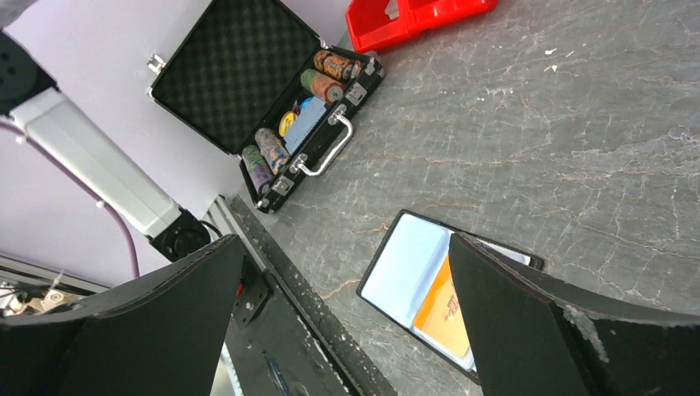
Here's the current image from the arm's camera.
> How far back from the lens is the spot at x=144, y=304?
7.8 centimetres
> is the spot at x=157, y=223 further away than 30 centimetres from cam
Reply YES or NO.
YES
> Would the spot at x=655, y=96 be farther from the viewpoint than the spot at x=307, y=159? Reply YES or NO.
NO
